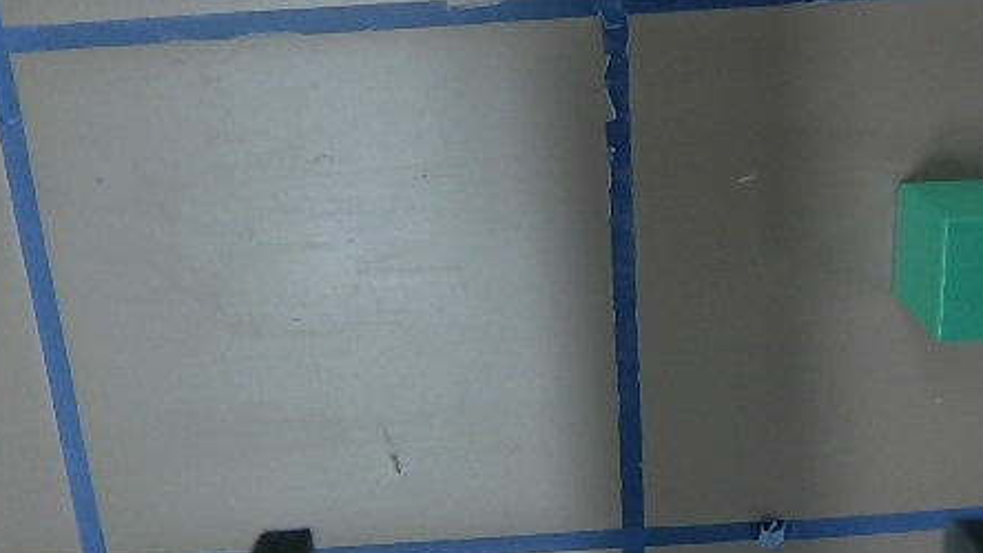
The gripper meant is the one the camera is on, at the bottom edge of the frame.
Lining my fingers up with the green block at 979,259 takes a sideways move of 14.5 centimetres to the right.
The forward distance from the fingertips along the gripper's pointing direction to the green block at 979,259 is 21.5 centimetres.
